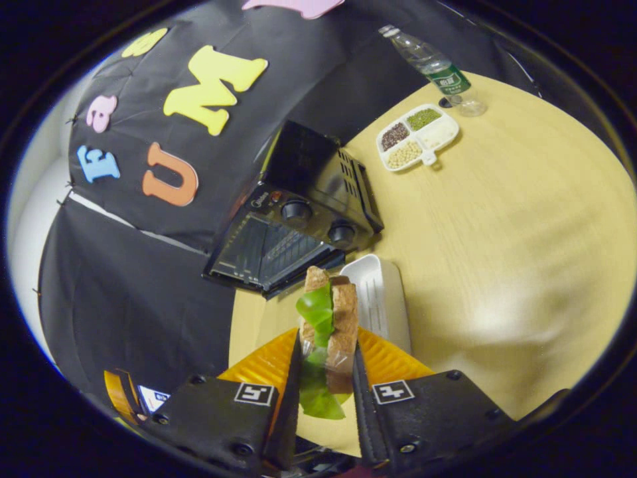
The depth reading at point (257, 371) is 7.8 centimeters.
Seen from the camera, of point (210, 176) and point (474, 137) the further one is point (210, 176).
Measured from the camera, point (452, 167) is 24.5 centimeters away.
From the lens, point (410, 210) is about 28.7 centimeters away.
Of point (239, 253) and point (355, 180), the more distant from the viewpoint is point (239, 253).
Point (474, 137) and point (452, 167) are 7.4 centimeters apart.
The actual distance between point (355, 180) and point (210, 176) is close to 68.0 centimeters.
